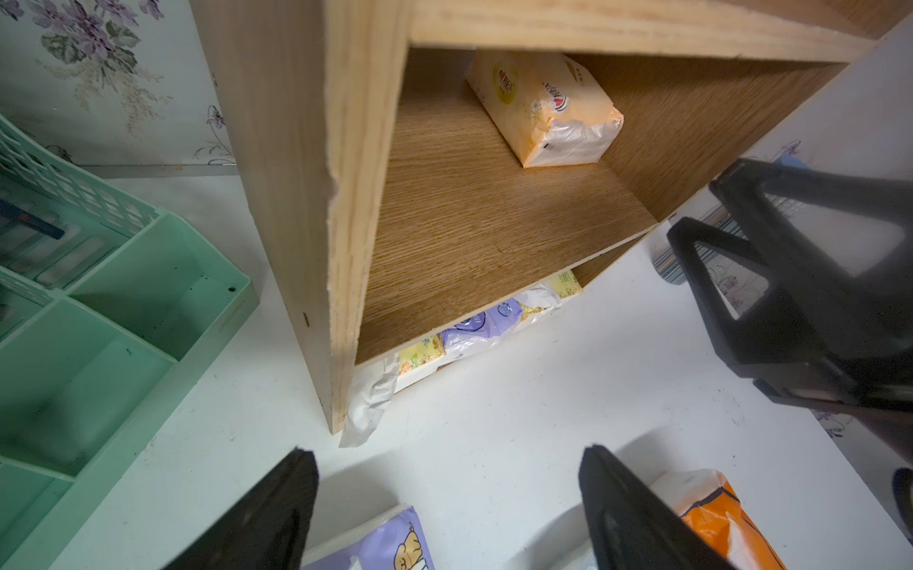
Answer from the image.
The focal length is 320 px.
Measured against the pale yellow pack @ (556, 117), the purple pack @ (385, 545) falls to the left in the image.
the on-screen vertical direction for getting the pale yellow pack @ (556, 117) to the purple pack @ (385, 545) is down
